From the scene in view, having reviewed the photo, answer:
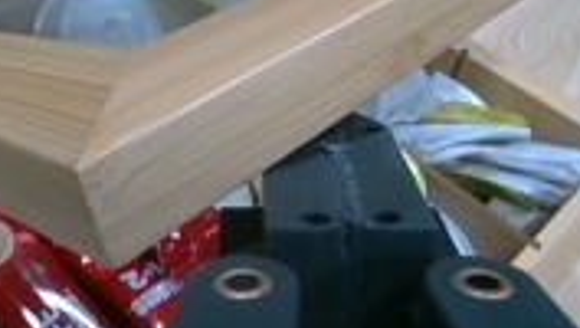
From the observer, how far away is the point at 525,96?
28.3 centimetres

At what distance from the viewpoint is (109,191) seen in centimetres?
7.1

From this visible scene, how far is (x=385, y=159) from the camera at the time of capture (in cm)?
9.5

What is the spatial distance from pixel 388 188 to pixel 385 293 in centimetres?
1.3

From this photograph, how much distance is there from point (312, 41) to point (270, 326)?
3.7 centimetres

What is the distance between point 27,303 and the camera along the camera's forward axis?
0.18 m

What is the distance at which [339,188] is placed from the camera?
0.09 meters

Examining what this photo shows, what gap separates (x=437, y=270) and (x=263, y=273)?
0.02 meters

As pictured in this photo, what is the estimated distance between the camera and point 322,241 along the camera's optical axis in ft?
0.26

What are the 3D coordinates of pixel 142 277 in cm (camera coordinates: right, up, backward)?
(-3.9, -3.0, -18.7)

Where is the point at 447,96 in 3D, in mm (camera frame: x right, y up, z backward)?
(60, 26, -279)

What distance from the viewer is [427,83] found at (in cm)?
27.6

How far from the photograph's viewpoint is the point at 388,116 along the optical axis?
0.26 meters

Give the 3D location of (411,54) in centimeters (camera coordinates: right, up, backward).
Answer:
(1.8, 1.6, -10.5)

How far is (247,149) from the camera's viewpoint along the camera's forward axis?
84 mm
